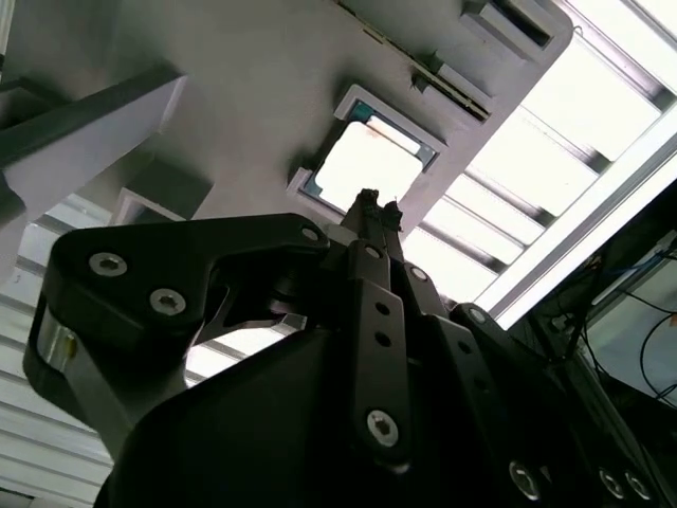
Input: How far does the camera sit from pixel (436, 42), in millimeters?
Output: 189
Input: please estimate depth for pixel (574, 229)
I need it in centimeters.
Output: 24.8
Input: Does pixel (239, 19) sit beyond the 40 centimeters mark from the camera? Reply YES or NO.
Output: NO
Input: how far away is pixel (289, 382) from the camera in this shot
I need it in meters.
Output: 0.073
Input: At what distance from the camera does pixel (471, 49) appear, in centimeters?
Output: 19.0
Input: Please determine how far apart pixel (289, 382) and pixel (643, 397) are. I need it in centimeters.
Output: 182.0
